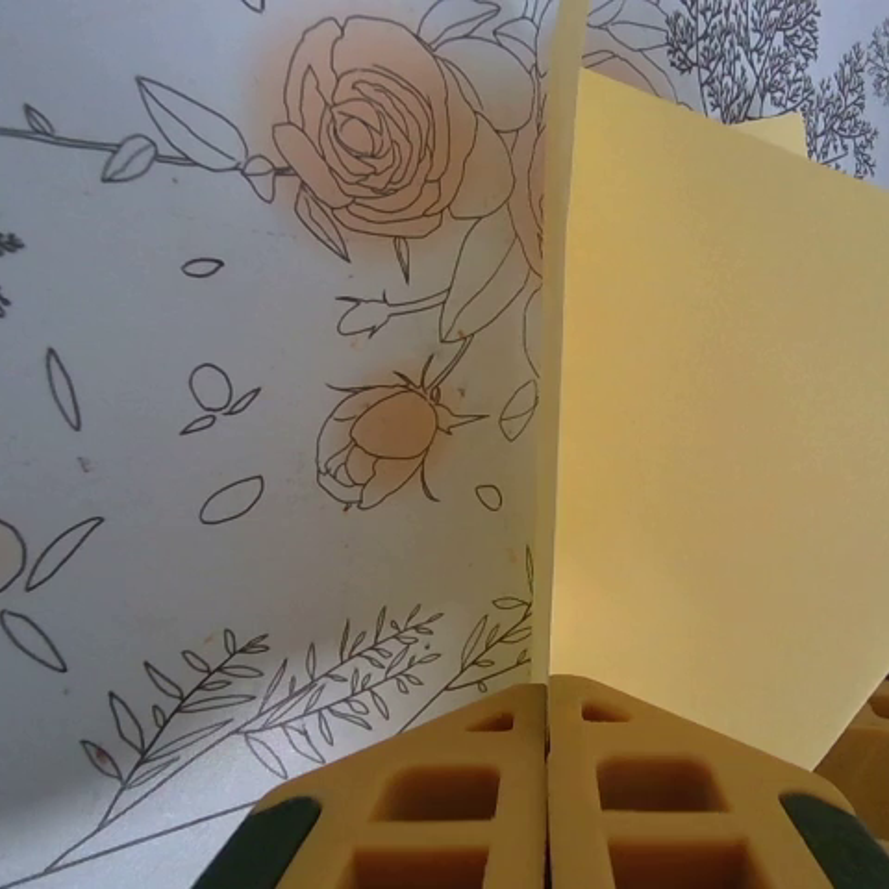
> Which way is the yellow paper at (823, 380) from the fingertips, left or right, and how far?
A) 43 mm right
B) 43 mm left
A
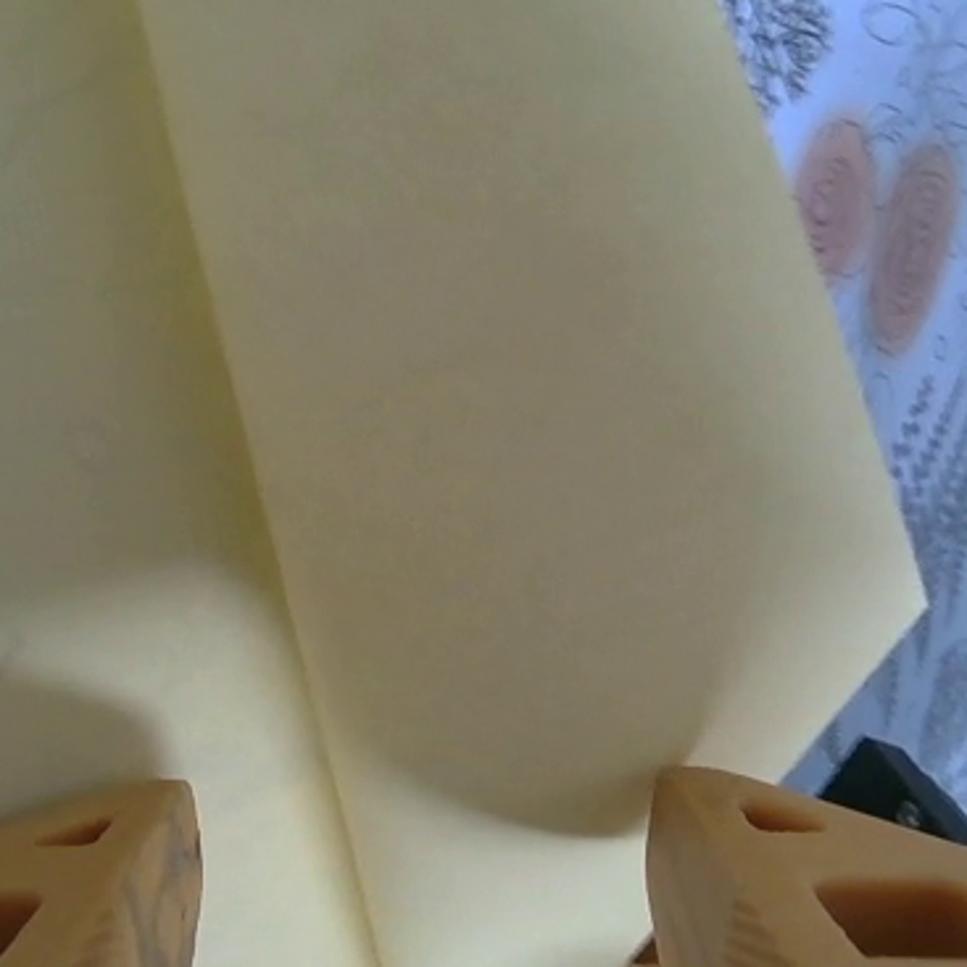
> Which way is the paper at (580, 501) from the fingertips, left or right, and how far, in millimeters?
15 mm right
